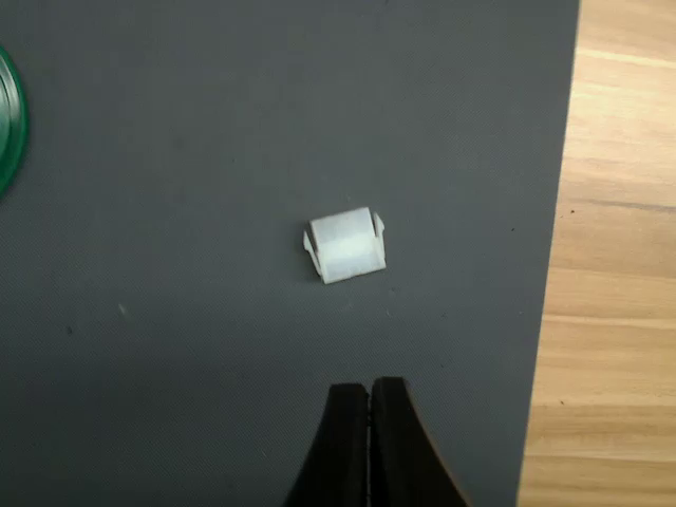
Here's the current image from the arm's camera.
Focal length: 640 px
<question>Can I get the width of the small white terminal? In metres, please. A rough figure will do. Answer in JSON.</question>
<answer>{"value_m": 0.03}</answer>
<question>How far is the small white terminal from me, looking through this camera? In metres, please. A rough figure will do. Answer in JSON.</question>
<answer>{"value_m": 0.24}</answer>
